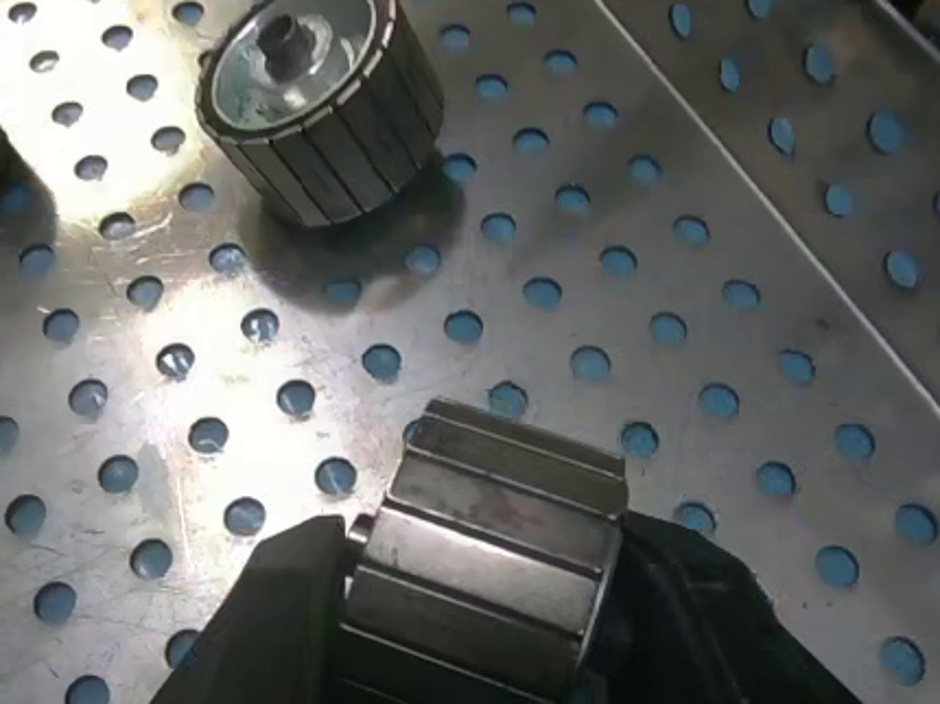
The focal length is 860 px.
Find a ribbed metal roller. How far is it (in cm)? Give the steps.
Pixel: (320, 97)
Opposite edges: (258, 8), (401, 187)
Span in the image = sqrt((401 - 258)**2 + (187 - 8)**2) = 229 px
Real span ~ 3.6 cm
Distance from the camera = focal length * real span / span in the image = 860 * 3.6 / 229 = 13.5 cm
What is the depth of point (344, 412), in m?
0.13
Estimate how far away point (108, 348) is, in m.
0.14
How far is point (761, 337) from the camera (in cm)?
13.0
